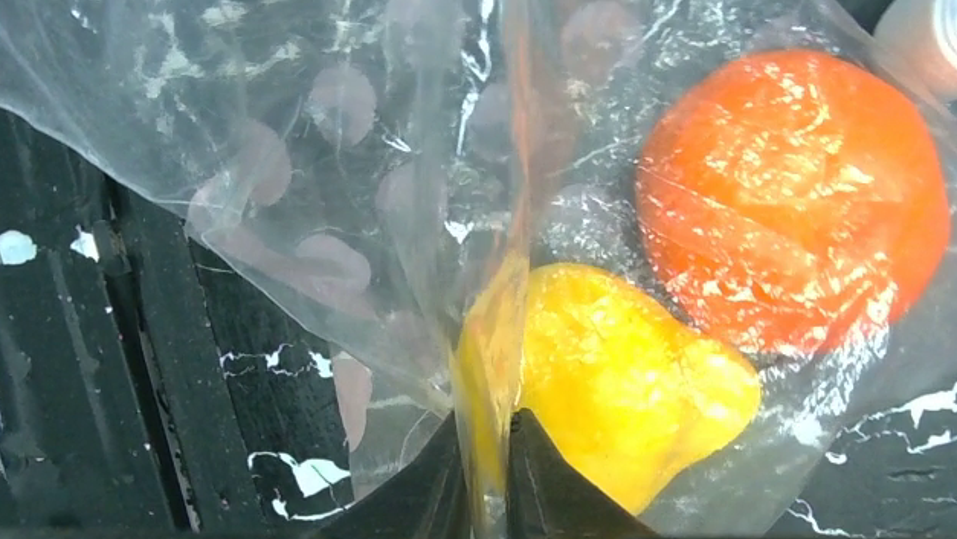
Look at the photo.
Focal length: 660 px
How far in front of the end effector tip, along its axis, is the orange at 789,183?
Answer:
0.054 m.
What is the lateral distance, with direction, from the gripper tips to the orange at 789,183?
Answer:
Right 0.076 m.
